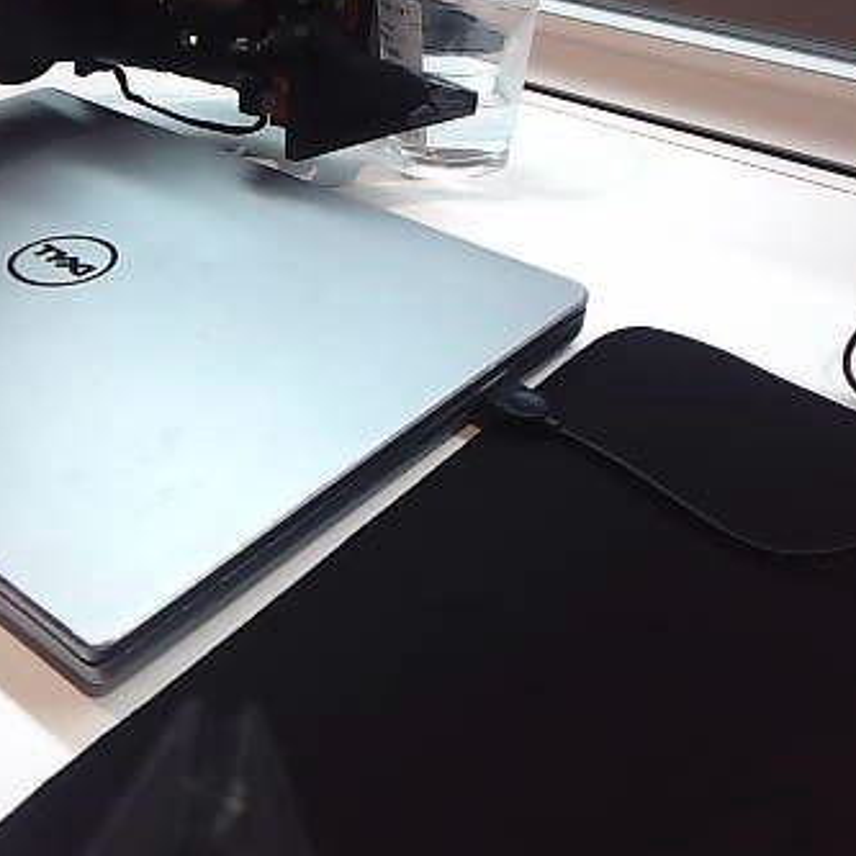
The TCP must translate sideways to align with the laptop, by 3 inches left.
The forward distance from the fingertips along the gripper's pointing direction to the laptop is 10 inches.
